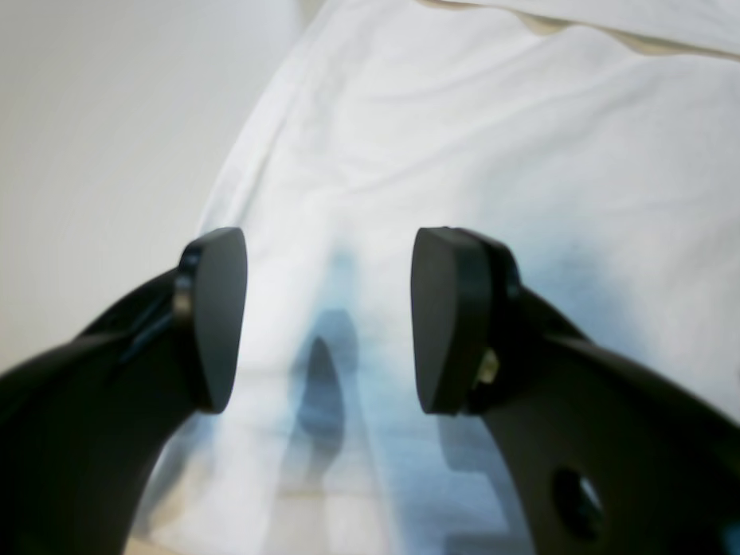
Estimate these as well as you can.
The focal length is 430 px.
How far from the camera would you say the spot at pixel 118,174 is, in millimeters? Number only. 200
Between the spot at pixel 688,145 and the spot at pixel 376,466, which is at greater depth? spot at pixel 688,145
Straight-line distance, the spot at pixel 64,109 to the spot at pixel 604,59, in millimeters? Number only. 268
